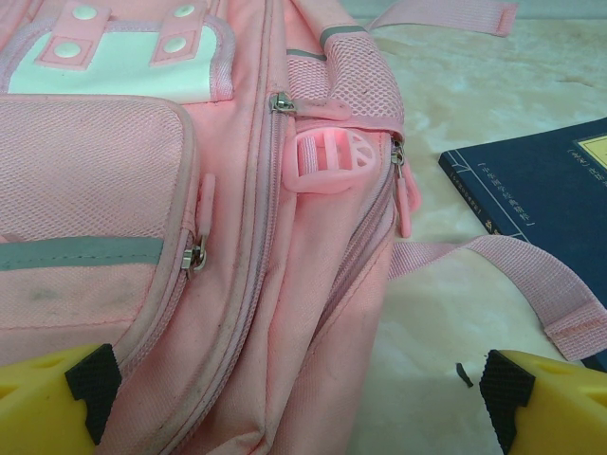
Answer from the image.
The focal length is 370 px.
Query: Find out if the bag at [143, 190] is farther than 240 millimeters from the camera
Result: No
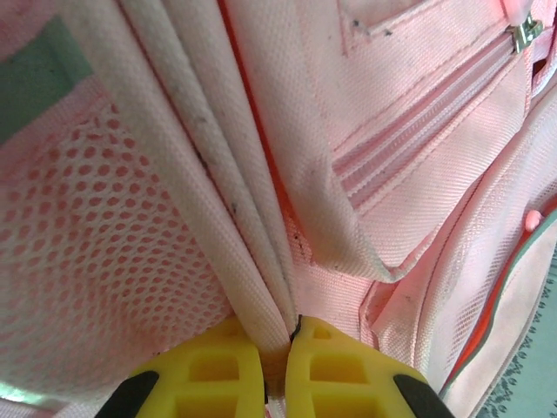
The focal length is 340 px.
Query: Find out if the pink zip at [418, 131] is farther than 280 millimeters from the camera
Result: No
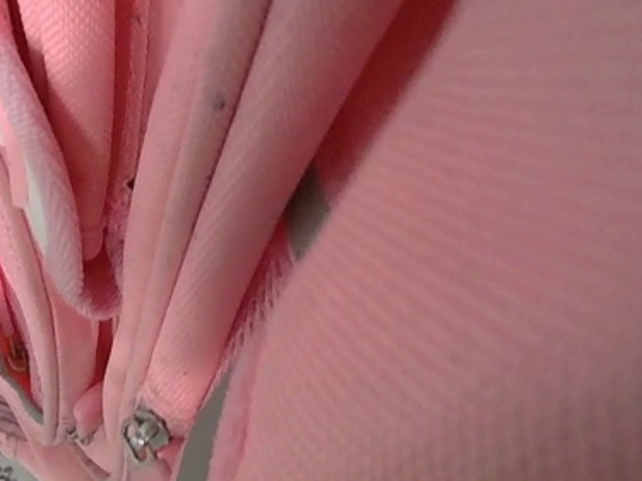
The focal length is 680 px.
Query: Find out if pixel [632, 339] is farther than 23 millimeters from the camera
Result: Yes
